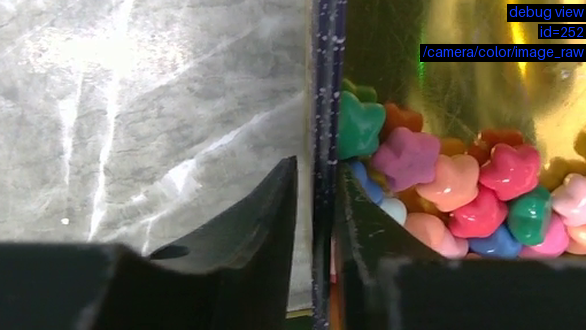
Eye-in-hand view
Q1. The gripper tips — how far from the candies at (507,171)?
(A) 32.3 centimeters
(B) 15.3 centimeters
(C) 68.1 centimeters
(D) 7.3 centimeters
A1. D

